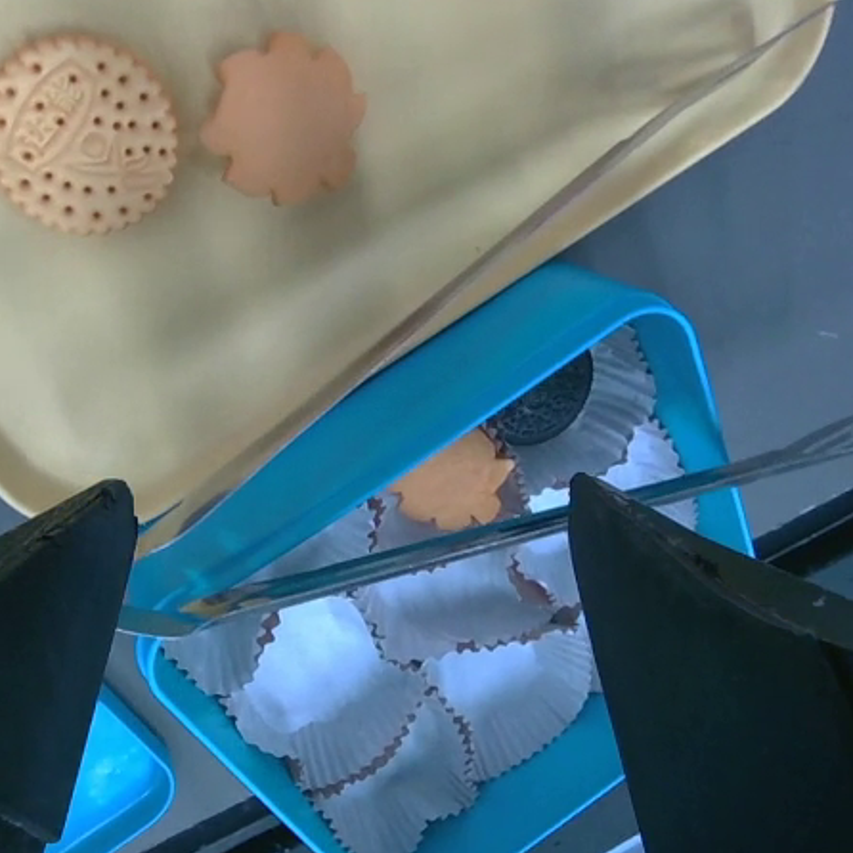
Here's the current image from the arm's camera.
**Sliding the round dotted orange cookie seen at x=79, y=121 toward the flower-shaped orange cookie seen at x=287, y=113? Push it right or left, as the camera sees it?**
right

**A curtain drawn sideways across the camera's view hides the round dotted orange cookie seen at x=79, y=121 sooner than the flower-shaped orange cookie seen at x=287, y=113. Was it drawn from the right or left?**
left

